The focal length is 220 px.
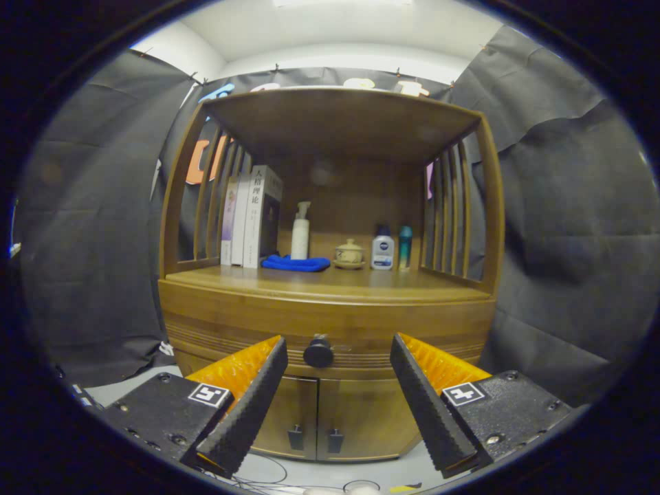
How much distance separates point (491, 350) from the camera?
64.8cm

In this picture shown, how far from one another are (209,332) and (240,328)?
59 millimetres

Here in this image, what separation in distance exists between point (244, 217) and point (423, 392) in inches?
19.24

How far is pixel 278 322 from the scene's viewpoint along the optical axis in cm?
27.3

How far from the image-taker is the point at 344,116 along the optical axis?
378 mm

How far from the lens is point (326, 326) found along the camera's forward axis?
0.271 metres

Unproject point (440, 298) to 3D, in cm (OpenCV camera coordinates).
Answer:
(15.3, 8.2, 27.5)

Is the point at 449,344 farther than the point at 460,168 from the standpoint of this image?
No

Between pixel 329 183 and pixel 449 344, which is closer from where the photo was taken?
pixel 449 344

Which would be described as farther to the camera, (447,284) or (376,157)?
(376,157)

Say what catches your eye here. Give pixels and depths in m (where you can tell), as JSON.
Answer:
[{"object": "countertop", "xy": [280, 278]}, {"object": "drawer", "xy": [328, 328], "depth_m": 0.270}]

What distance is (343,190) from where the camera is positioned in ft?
2.033

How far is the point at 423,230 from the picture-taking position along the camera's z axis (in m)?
0.602

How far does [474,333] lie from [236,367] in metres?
0.332

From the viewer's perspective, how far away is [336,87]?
0.282 m

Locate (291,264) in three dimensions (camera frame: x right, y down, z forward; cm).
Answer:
(-8.6, 4.3, 48.6)

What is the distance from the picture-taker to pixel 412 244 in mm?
612

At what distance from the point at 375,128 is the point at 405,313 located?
0.433 metres
